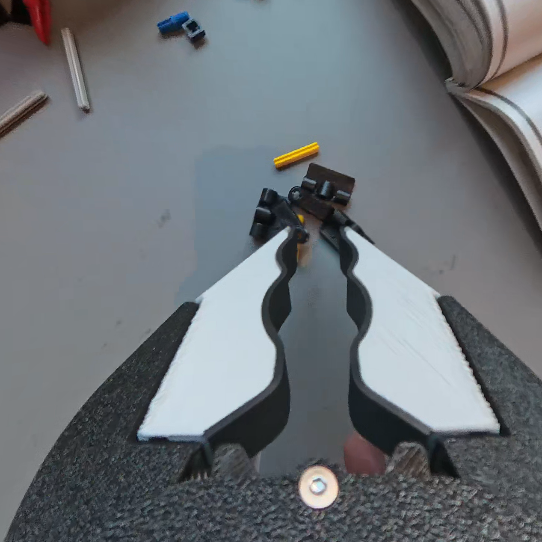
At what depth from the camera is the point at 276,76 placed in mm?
173

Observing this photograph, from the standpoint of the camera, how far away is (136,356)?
0.275ft

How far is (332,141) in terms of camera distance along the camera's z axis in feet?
0.56

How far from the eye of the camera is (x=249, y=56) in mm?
175

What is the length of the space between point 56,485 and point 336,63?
18.9cm

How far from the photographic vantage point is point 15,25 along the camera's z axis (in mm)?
187

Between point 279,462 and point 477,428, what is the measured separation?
13.1 centimetres

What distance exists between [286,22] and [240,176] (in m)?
0.08

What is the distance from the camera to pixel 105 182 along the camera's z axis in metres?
0.18

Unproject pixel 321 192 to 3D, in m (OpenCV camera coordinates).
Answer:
(0.026, -0.038, 0.163)

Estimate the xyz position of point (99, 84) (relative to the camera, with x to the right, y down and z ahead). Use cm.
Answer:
(-8.0, -9.2, 18.2)

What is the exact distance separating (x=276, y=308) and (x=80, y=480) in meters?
0.06

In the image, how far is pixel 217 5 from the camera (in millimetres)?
177

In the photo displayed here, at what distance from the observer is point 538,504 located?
48 mm

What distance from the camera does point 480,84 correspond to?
0.461ft

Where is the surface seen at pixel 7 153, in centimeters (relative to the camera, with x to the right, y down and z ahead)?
(-12.2, -5.7, 18.6)
